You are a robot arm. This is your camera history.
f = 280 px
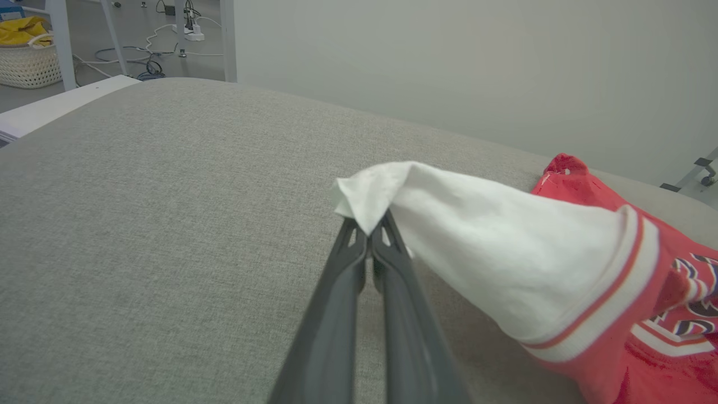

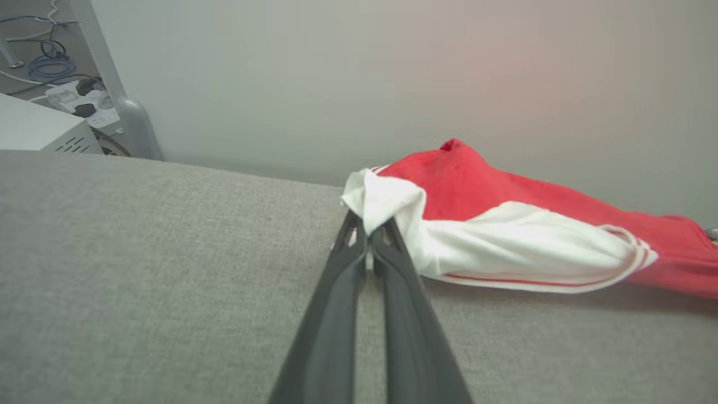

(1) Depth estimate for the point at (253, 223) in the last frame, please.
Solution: 17.6 cm
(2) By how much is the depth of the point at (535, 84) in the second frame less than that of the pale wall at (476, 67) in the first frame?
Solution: 24.1 cm
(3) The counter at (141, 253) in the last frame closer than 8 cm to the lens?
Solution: no
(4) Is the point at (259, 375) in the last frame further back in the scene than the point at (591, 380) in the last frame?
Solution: no
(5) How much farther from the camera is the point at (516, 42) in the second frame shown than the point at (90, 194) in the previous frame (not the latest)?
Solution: 10.2 cm
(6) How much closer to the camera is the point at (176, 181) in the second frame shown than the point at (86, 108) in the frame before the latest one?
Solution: 11.1 cm
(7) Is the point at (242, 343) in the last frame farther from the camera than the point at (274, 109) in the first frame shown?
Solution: no
